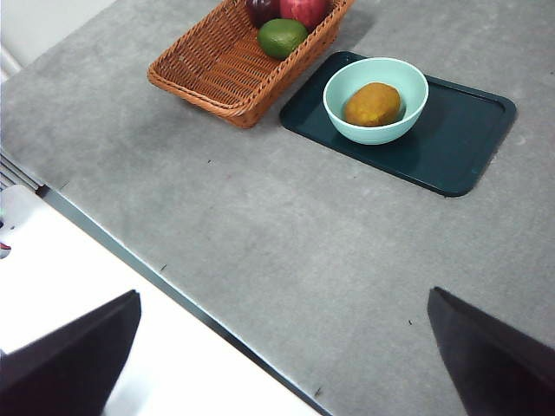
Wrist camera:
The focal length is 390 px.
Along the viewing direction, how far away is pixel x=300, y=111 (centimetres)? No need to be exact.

The camera is 54 cm from pixel x=300, y=111.

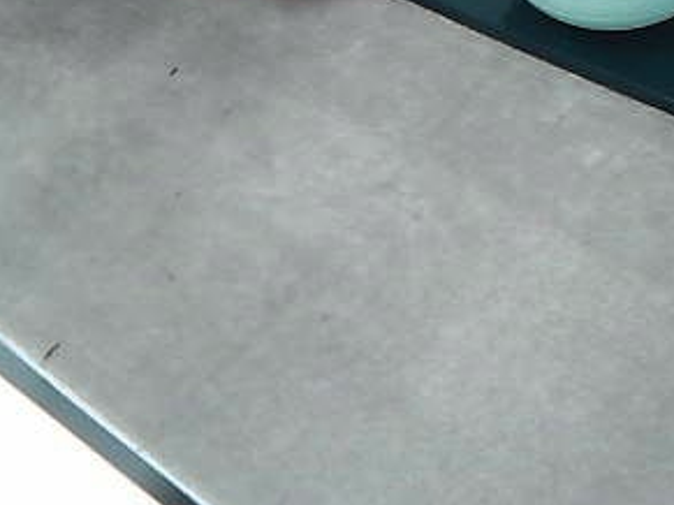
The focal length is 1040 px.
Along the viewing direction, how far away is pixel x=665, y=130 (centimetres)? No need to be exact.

The camera is 45 cm from pixel x=665, y=130.

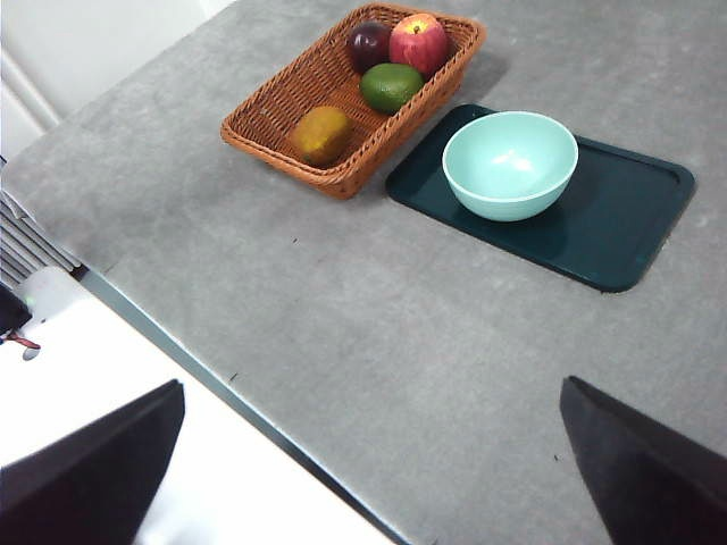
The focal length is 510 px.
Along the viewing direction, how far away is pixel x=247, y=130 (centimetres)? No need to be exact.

The camera is 59 cm from pixel x=247, y=130.

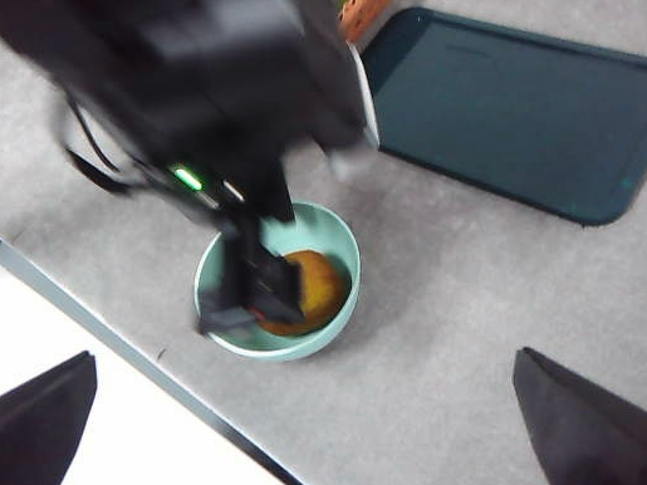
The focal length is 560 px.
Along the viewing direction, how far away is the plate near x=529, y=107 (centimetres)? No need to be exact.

The camera is 47 cm from the plate near x=529, y=107.

